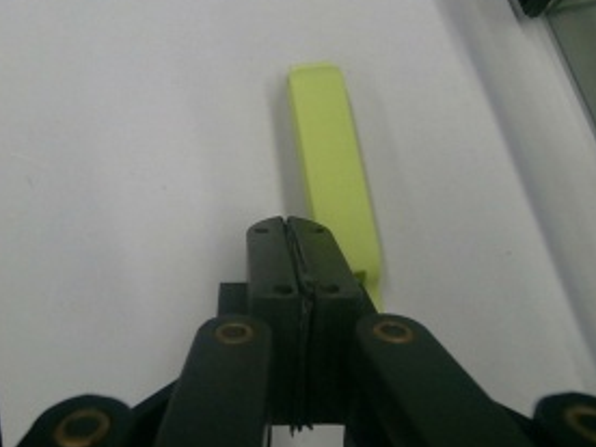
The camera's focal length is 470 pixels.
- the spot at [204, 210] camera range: 11.7 cm
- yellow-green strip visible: yes
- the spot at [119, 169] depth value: 11.8 cm
